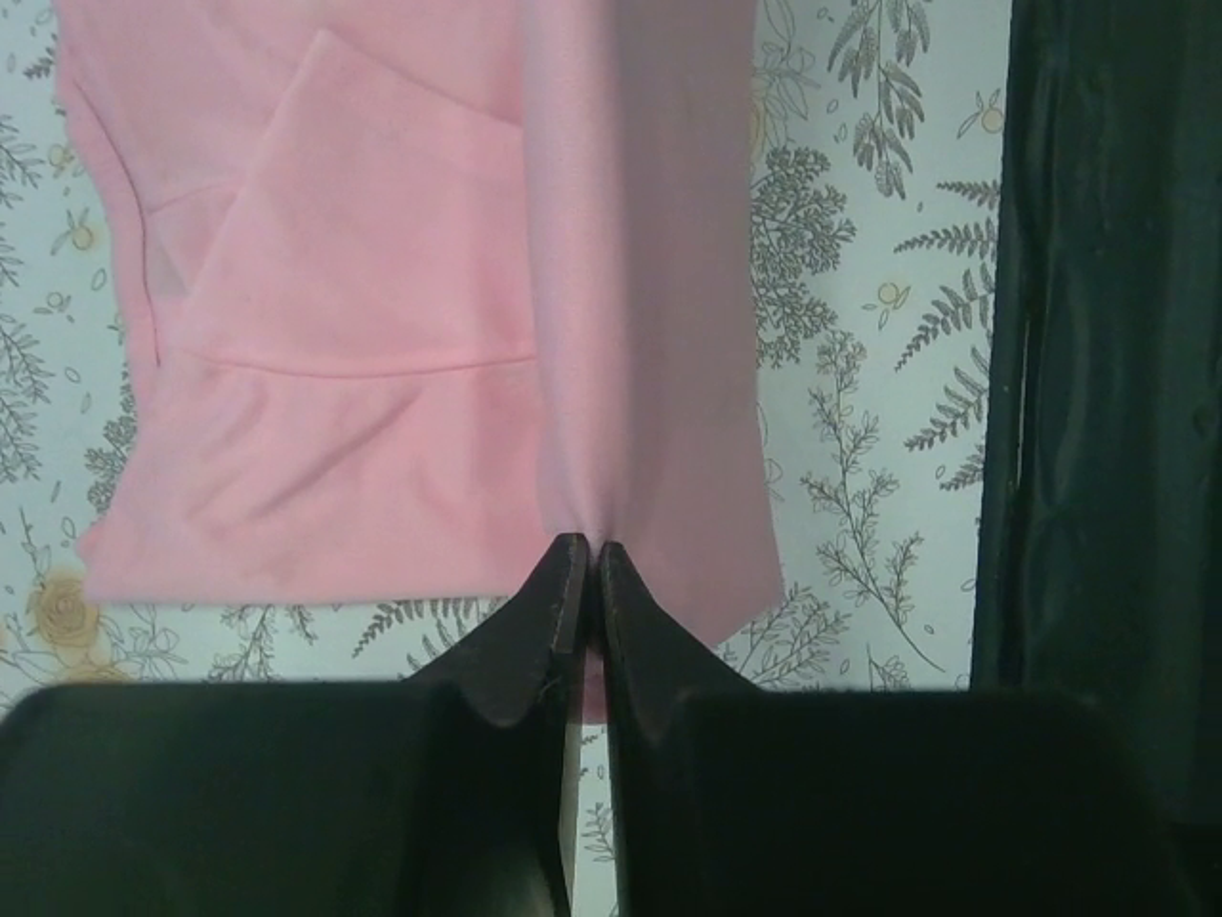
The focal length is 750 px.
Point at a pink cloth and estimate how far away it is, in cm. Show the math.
Pixel: (430, 237)
Endpoints: (126, 320), (753, 320)
Size in the image = 753 − 126 = 627 px
True size ≈ 23.8 cm
Distance = focal length × true size / size in the image = 750 × 23.8 / 627 = 28.5 cm
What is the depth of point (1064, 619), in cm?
27.1
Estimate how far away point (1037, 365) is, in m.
0.270
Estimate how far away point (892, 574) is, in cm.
27.4
